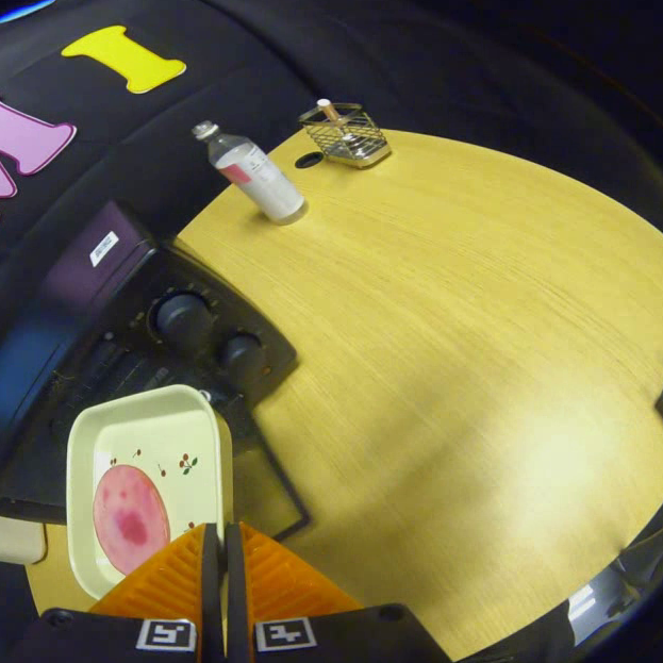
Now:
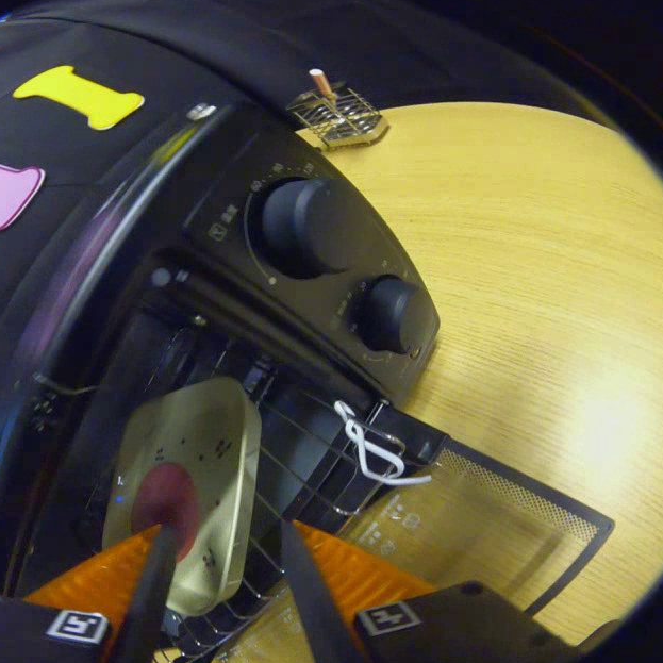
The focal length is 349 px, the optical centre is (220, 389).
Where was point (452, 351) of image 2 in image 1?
[301, 369]
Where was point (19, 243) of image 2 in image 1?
[45, 186]
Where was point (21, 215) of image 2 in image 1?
[50, 163]
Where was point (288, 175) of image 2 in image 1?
[174, 286]
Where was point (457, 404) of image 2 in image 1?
[286, 404]
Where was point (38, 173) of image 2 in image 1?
[71, 130]
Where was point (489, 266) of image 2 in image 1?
[362, 318]
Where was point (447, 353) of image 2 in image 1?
[298, 369]
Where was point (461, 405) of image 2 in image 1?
[287, 405]
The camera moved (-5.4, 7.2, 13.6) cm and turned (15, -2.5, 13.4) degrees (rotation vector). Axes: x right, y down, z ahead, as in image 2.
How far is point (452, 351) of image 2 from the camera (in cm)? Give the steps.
Same point in image 1: (301, 369)
Lens distortion: too large to triangulate
Depth ≈ 18.8 cm
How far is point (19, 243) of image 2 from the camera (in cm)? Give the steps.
Same point in image 1: (45, 186)
Lens distortion: too large to triangulate
Depth ≈ 49.7 cm
